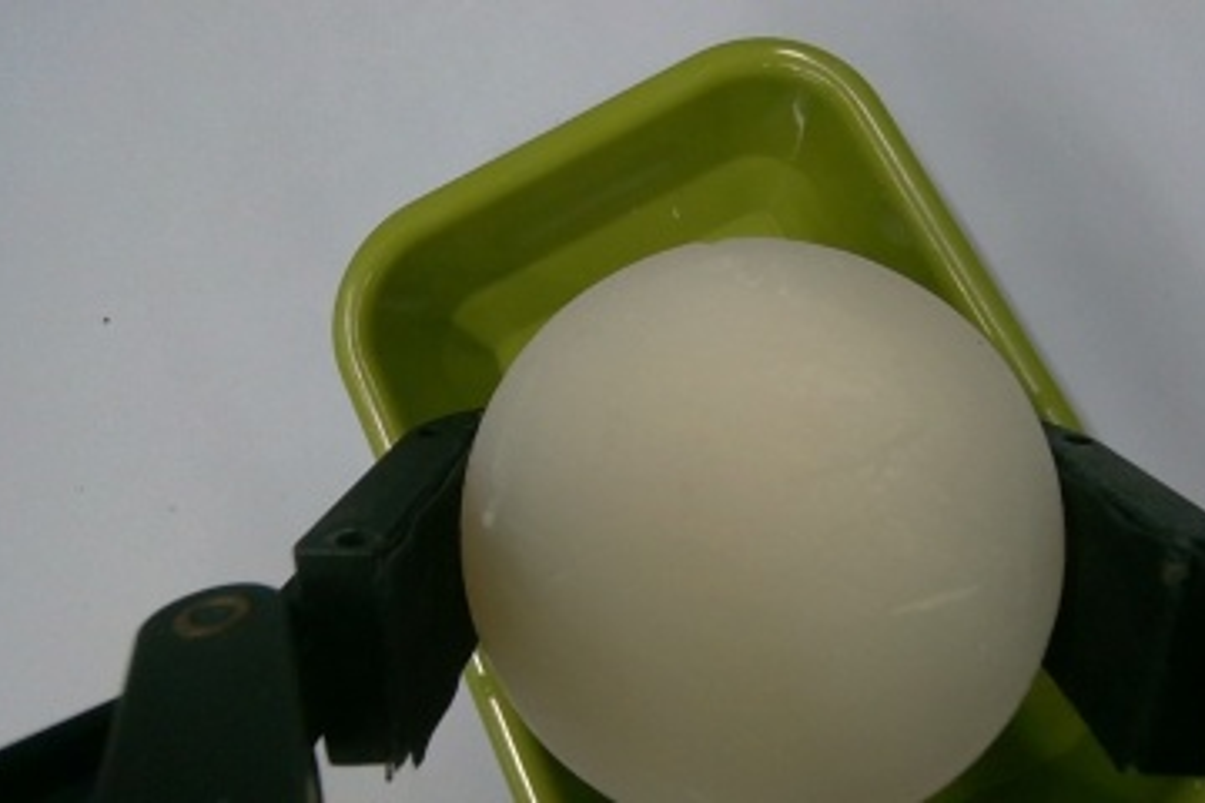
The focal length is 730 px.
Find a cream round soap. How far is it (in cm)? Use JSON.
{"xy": [764, 516], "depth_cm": 6.5}
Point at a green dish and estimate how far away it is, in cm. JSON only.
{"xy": [751, 145], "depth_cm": 12.4}
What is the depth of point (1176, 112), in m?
0.14
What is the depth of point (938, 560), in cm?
6.6
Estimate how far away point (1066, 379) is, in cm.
13.3
